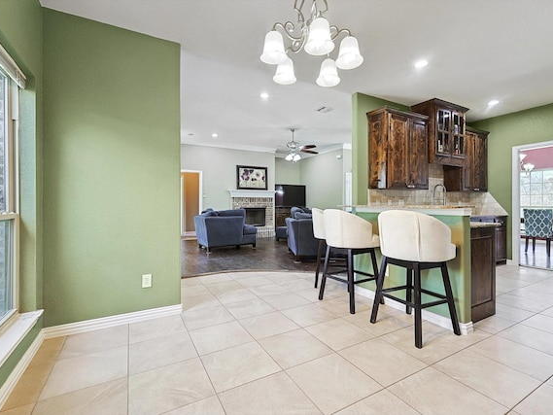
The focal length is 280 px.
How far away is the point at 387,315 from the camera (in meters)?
2.67

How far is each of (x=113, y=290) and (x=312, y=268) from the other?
2.88 metres

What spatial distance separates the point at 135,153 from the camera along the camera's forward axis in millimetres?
2532

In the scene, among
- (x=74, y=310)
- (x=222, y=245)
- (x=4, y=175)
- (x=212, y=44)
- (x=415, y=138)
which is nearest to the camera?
(x=4, y=175)

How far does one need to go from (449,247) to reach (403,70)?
7.40ft

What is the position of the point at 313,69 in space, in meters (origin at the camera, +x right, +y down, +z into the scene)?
(0.44, -1.65, 3.38)

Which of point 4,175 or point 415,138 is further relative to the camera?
point 415,138

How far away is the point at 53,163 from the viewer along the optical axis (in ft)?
7.42

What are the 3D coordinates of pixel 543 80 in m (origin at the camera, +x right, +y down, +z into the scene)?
(3.39, -1.61, 3.54)

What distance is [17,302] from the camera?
6.66 ft

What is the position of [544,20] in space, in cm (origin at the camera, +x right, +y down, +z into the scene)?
(229, -159, 239)

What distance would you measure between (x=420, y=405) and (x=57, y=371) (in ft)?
7.06

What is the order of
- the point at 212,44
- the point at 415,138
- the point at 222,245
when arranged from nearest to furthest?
the point at 212,44, the point at 415,138, the point at 222,245

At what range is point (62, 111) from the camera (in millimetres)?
2285

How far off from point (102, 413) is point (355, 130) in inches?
156

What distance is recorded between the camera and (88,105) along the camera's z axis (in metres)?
2.36

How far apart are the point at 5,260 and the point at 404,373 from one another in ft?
8.92

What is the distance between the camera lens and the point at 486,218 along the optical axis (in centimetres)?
465

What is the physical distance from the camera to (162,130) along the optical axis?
265 cm

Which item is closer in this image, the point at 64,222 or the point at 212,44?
the point at 64,222

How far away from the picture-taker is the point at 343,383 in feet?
5.46

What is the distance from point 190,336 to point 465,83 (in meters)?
4.33

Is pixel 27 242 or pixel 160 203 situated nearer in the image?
pixel 27 242
